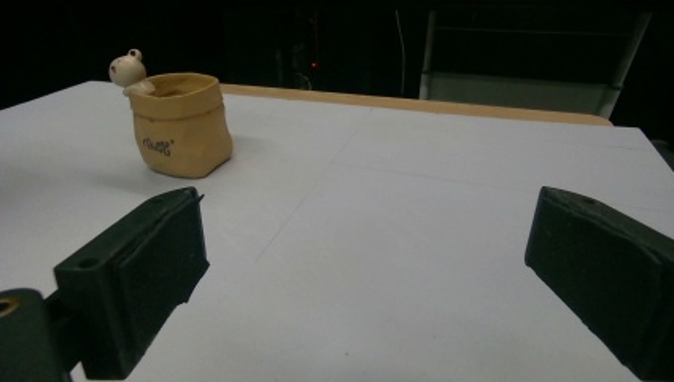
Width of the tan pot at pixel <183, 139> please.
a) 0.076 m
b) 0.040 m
a) 0.076 m
